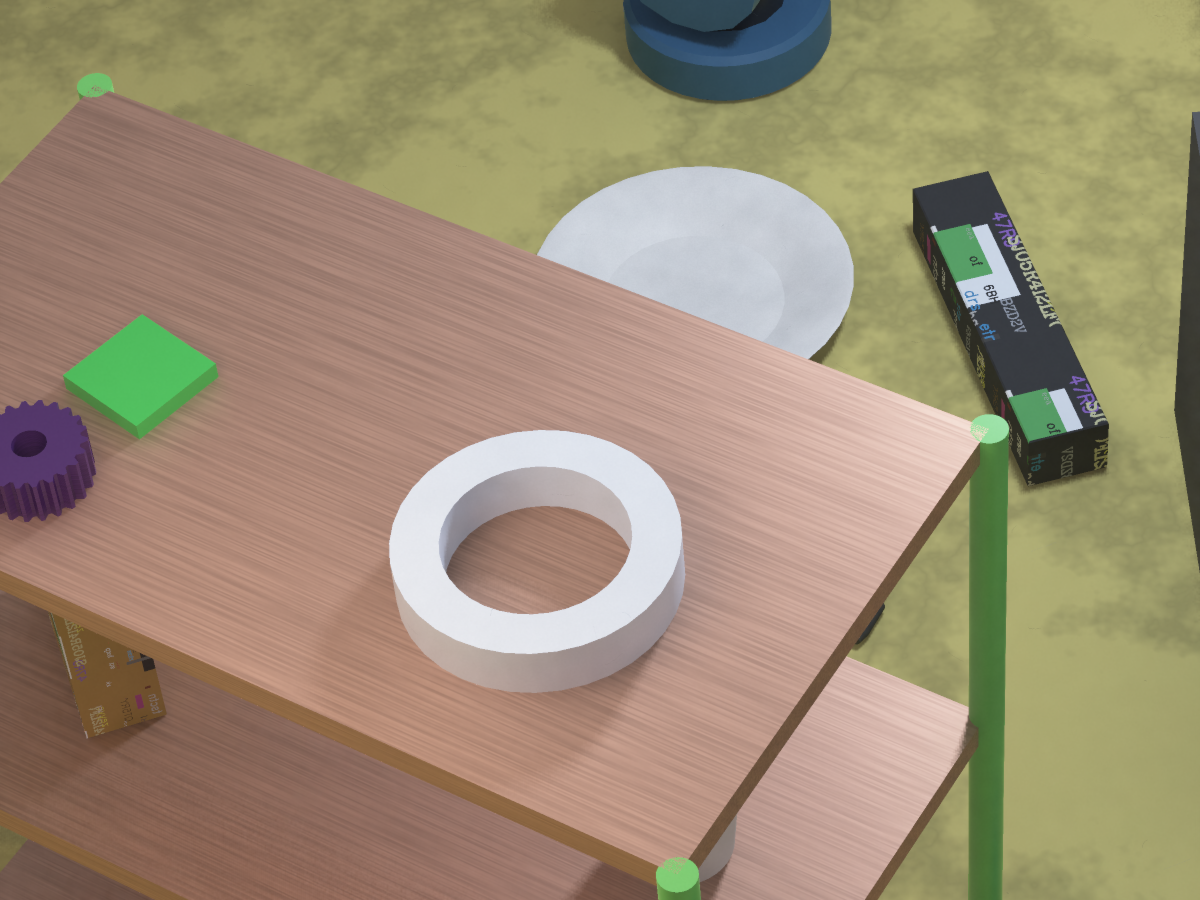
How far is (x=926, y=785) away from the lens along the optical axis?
66.83 inches

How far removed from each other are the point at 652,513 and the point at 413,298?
0.592 ft

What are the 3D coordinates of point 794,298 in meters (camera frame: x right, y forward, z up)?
(0.108, 2.170, 0.084)

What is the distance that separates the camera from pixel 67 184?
1714mm

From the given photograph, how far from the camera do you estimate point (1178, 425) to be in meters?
2.087

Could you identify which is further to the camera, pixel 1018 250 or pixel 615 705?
pixel 1018 250

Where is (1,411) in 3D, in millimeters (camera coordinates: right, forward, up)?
(-249, 1625, 16)

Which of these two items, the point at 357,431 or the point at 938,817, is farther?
the point at 938,817

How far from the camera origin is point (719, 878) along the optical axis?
1672mm

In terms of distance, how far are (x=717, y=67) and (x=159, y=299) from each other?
673 millimetres

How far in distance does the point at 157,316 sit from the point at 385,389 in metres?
0.110

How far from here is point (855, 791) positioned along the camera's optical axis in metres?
1.698

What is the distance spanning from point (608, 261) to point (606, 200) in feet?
0.126

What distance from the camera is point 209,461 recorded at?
5.245ft

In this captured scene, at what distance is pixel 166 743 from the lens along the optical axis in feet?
5.715

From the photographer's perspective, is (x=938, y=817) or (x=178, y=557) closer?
(x=178, y=557)

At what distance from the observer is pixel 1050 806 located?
1934 mm
